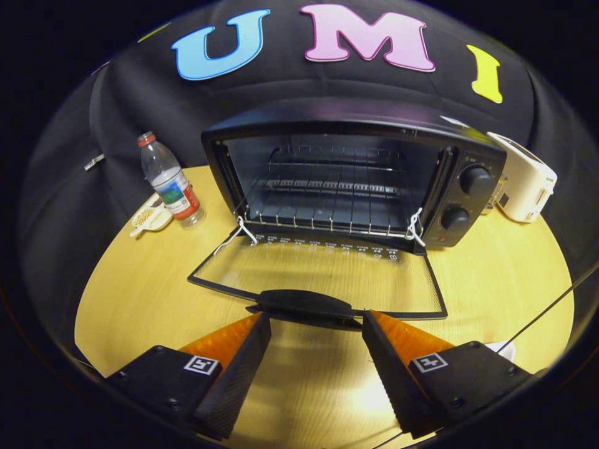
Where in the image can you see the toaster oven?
(350, 181)

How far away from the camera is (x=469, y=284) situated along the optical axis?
0.194 metres

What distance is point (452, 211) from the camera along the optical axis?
179 millimetres

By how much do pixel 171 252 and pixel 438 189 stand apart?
0.412 metres

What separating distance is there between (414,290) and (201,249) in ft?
1.065

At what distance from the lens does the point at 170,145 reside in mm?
600

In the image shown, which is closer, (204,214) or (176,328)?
(176,328)

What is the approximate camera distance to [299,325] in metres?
0.208

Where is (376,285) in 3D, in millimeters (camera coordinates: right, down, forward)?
(96, 89, 230)

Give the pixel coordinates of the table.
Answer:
[131, 299]

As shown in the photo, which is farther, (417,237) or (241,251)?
(241,251)

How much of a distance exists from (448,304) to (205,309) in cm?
32.7

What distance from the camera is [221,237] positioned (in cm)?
31.2

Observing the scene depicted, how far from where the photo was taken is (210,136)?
17.6cm

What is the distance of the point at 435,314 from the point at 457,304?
4.1 centimetres

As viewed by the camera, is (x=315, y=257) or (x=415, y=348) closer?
(x=415, y=348)

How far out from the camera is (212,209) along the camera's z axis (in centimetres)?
36.4

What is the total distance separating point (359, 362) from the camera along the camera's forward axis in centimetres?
16.2

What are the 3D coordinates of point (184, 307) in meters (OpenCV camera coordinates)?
(-0.175, 0.138, 0.237)
